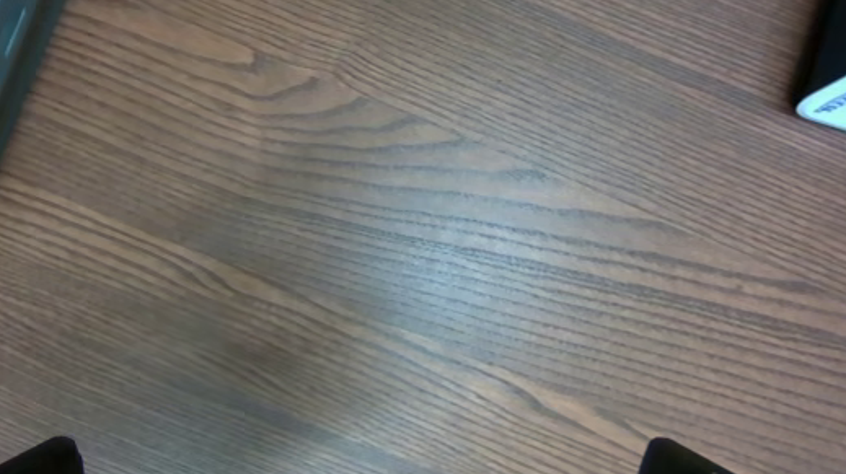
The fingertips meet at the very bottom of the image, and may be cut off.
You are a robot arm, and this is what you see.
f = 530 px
- claw alignment to the scanner seen at (837, 87): 26 centimetres to the right, 4 centimetres up.
- tool tip to the scanner seen at (837, 87) along axis: 23 centimetres.
